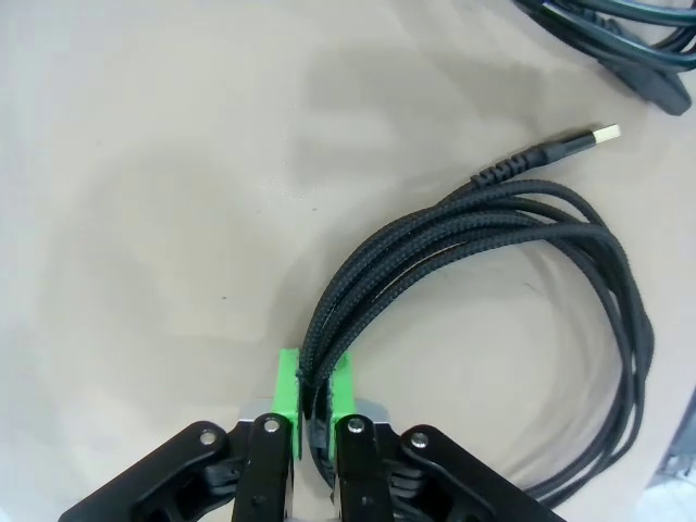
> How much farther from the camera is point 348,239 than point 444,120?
23 mm
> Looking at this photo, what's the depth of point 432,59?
121 mm
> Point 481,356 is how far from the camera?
150 mm
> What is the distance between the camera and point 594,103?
111 mm
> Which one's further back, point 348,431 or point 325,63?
point 325,63
